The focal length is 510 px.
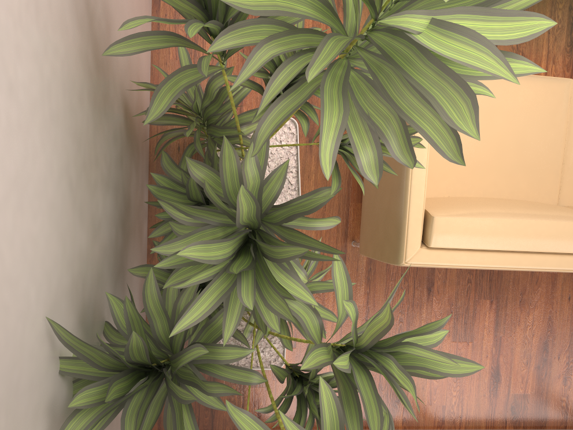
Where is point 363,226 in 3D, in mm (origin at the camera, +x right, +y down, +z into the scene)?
(373, 59, 2481)

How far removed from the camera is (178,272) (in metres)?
1.37

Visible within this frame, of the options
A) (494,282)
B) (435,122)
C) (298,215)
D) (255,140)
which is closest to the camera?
(435,122)

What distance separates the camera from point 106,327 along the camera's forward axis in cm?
168

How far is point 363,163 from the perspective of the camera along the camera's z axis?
1.20 m

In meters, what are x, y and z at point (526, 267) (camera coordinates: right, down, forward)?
(0.94, 0.21, 1.99)

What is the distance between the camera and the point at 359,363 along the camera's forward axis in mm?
1465

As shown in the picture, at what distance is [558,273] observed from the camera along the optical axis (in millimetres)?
2862

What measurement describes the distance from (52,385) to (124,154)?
1034 millimetres

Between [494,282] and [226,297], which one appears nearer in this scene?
[226,297]

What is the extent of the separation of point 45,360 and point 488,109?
206 cm

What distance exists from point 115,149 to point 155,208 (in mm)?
791

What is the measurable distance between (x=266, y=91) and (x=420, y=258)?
1.18 meters

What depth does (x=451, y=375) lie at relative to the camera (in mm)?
1293

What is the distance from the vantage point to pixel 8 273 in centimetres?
94

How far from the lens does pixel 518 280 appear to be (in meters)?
2.84

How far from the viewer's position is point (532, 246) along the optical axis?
1967 mm

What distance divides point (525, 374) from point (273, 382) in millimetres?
1446

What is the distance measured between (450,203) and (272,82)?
133 centimetres

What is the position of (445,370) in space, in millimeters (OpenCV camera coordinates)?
(417, 408, 1308)

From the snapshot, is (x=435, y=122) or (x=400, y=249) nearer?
(x=435, y=122)

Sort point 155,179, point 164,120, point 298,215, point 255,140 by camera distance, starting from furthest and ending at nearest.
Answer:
point 164,120
point 155,179
point 298,215
point 255,140

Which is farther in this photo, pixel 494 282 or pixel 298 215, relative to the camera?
pixel 494 282
